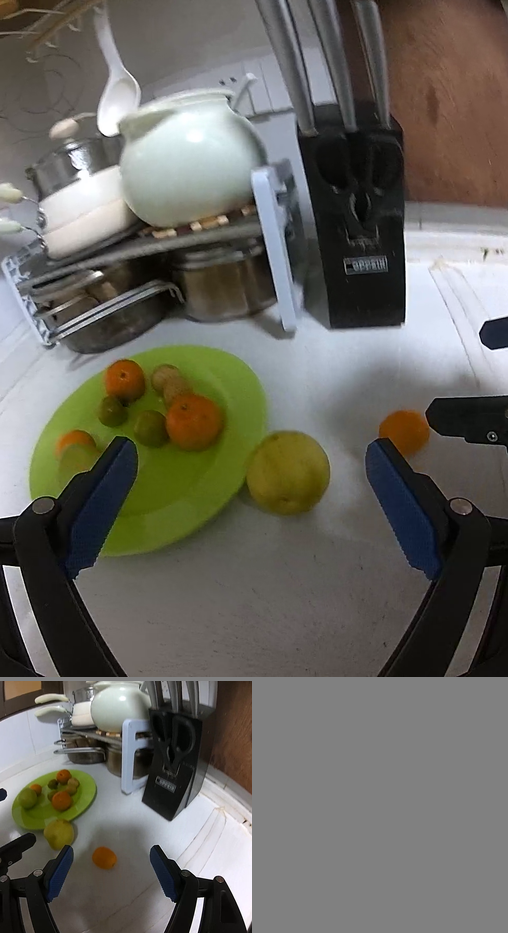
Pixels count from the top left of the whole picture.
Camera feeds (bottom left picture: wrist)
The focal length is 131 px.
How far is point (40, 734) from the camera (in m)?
0.416
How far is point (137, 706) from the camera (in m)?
0.187
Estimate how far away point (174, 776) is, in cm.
20.0
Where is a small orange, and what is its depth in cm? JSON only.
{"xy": [104, 857], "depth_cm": 17.3}
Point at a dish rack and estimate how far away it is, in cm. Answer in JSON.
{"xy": [109, 739], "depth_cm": 24.2}
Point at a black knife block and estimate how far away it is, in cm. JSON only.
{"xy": [160, 797], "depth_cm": 24.1}
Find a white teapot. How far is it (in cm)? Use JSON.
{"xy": [120, 707], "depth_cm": 19.2}
